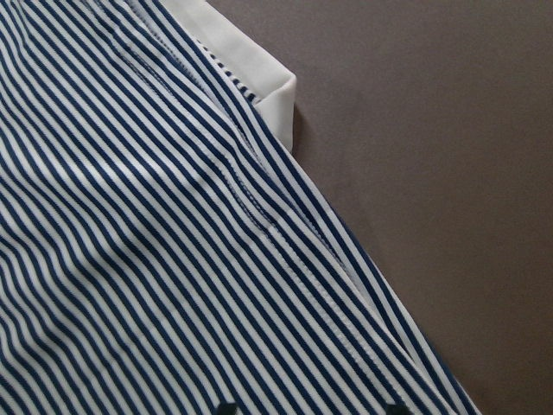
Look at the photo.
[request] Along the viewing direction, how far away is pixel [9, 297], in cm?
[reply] It's about 20.2 cm away.
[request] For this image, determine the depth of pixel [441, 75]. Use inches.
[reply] 8.2 in, roughly.
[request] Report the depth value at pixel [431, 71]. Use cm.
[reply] The depth is 20.9 cm.
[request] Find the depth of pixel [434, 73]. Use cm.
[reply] Roughly 20.9 cm from the viewpoint.
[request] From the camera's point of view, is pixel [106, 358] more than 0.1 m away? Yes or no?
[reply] Yes
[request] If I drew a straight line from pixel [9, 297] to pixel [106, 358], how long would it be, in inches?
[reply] About 2.4 in.
